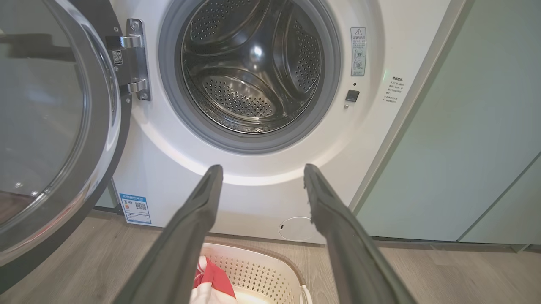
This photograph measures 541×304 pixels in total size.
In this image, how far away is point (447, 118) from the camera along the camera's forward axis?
1.398ft

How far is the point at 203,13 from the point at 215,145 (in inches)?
10.16

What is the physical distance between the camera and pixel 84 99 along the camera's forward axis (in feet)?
0.91

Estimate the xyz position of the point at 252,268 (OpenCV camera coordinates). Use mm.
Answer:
(-39, 287, 483)

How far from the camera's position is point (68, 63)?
234 mm

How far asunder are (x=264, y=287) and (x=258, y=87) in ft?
1.54

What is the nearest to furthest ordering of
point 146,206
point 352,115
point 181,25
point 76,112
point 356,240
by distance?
1. point 356,240
2. point 76,112
3. point 181,25
4. point 352,115
5. point 146,206

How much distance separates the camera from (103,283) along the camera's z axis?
1.567 ft

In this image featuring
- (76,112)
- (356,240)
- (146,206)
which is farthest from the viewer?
(146,206)

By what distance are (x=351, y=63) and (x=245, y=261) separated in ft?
1.56

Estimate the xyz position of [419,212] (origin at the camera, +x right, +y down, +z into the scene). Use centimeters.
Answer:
(42.7, 19.0, 58.3)

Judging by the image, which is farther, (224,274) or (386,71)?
(224,274)

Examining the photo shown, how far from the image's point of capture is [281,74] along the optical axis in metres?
0.40

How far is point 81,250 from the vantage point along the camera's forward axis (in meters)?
0.54

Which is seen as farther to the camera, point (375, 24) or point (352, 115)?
point (352, 115)

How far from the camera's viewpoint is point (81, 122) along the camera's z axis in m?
0.29

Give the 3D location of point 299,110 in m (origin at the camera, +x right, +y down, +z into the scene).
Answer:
(0.062, -0.073, 0.433)

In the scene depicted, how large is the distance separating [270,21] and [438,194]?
59.9 cm

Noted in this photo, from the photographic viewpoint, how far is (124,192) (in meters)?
0.53

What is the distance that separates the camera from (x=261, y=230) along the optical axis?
1.985 feet

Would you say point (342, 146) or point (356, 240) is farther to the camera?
point (342, 146)

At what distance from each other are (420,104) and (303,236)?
462mm

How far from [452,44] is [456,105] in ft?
0.42
